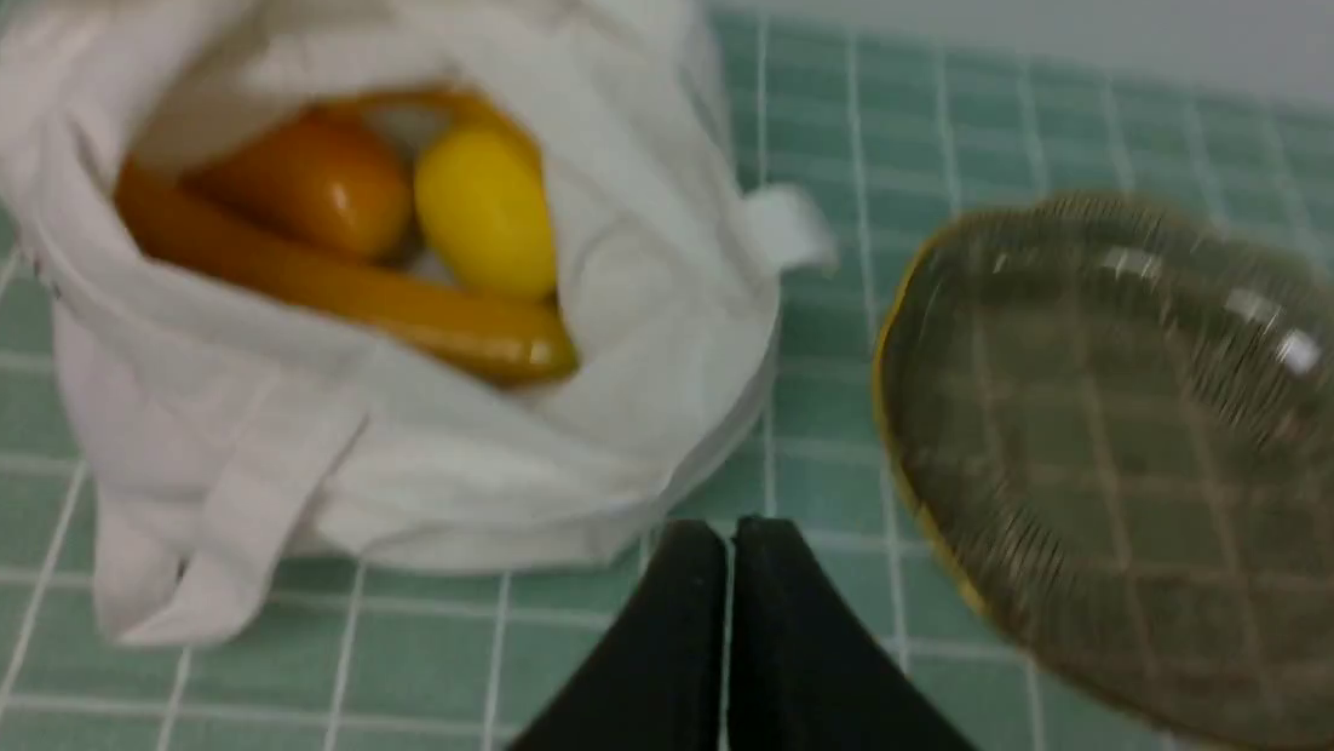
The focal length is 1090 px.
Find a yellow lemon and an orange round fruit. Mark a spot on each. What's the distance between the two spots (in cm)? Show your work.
Yellow lemon: at (486, 211), depth ~ 38.3 cm
Orange round fruit: at (317, 182), depth ~ 38.9 cm
Offset in the image plane ~ 6.2 cm
Depth offset = 38.9 - 38.3 = 0.6 cm
Total distance = sqrt(offset in the image plane**2 + depth offset**2) = sqrt(6.2**2 + 0.6**2) = 6.2 cm
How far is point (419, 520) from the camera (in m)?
0.291
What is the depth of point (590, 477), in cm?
28.6
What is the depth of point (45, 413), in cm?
38.4
